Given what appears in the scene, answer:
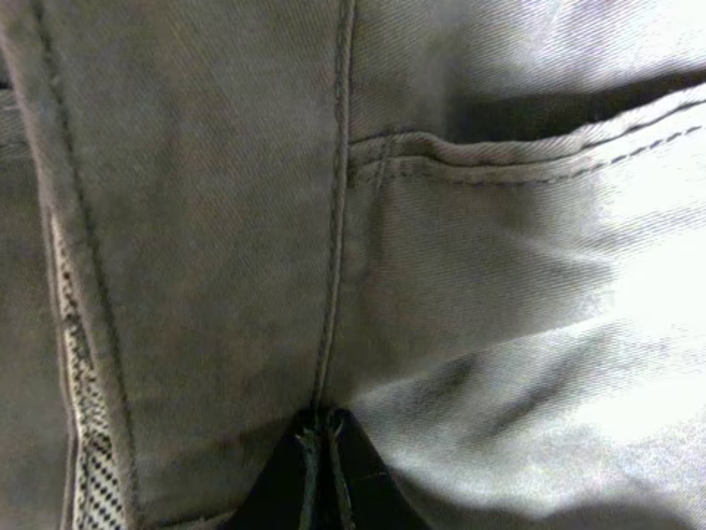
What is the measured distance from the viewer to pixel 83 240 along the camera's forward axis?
0.082 m

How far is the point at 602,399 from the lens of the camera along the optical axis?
4.89 inches

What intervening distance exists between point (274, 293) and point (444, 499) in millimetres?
73

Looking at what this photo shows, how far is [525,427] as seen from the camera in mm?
122

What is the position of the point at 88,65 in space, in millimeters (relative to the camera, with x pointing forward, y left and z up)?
(78, 45, 34)

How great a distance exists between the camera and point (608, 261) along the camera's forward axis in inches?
4.24

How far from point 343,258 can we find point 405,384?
0.113ft

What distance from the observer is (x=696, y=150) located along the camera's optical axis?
110mm

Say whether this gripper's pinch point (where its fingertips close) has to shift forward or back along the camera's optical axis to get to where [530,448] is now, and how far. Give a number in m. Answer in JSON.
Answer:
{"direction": "forward", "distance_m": 0.031}

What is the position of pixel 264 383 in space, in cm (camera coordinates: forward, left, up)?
(10.1, 1.9, -2.5)

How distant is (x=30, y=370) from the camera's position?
0.088 metres

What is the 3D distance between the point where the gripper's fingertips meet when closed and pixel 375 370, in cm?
2.1

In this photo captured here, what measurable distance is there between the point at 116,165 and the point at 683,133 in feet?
0.386

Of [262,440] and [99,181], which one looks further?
[262,440]

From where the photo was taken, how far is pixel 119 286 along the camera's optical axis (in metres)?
0.087

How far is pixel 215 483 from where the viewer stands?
0.329 feet

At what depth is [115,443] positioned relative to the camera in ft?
0.304

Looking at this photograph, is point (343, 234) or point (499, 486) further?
point (499, 486)

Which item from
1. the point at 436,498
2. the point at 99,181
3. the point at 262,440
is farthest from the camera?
the point at 436,498

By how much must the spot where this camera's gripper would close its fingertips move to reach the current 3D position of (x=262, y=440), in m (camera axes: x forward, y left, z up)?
(0.008, 0.013, -0.004)

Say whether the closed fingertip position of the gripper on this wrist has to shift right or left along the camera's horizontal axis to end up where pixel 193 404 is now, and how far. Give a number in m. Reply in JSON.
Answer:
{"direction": "left", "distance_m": 0.026}

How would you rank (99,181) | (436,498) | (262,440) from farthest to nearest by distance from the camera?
(436,498)
(262,440)
(99,181)

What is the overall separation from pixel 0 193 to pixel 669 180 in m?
0.136

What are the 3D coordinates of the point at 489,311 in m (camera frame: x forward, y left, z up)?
(0.106, -0.029, -0.010)

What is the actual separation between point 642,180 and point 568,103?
2.4 cm

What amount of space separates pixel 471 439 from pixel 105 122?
107mm
